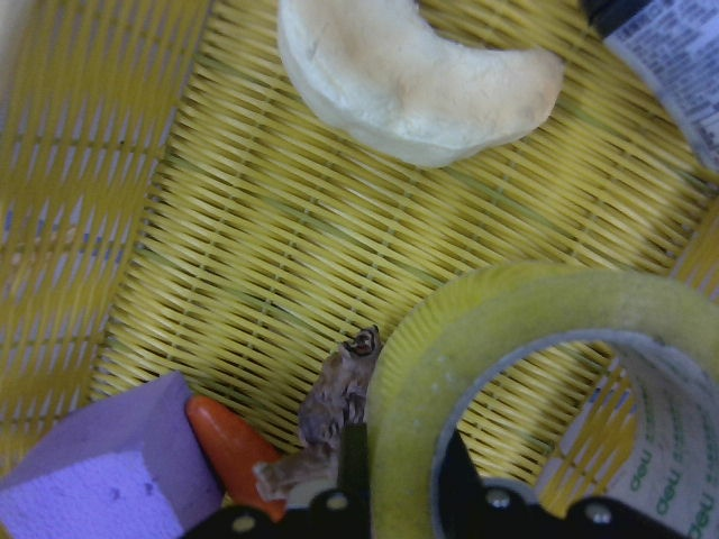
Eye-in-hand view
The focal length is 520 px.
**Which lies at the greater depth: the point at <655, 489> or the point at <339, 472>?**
point at <655, 489>

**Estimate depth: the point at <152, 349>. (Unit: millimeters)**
256

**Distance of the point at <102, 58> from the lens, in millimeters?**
189

